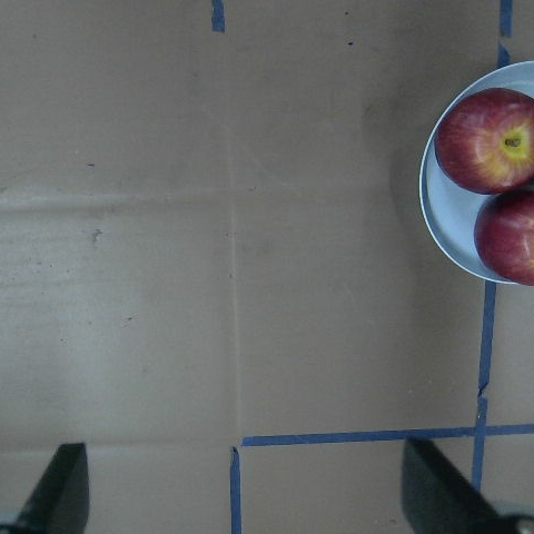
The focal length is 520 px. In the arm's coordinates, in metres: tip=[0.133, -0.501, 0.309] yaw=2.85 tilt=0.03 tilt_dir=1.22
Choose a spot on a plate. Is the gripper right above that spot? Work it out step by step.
Plate: pixel (450, 206)
Spot straight below the gripper: (220, 287)
Offset right in the picture ≈ 0.196 m
Offset up in the picture ≈ 0.067 m
Picture right, in the arm's axes = (cos(yaw), sin(yaw)) = (cos(2.85), sin(2.85)) = (-0.958, 0.287)
Picture up, in the arm's axes = (-sin(yaw), cos(yaw)) = (-0.287, -0.958)
Move = offset right × picture right + offset up × picture up = 0.196 × (-0.958, 0.287) + 0.067 × (-0.287, -0.958) = (-0.207, -0.008) m
Goal = tip + move = (0.133, -0.501) + (-0.207, -0.008) = (-0.074, -0.509) m
Distance to move = √((-0.207)² + (-0.008)²) = 0.207 m
Lined up (within 0.02 m)? 0.207 ≥ 0.02, so no
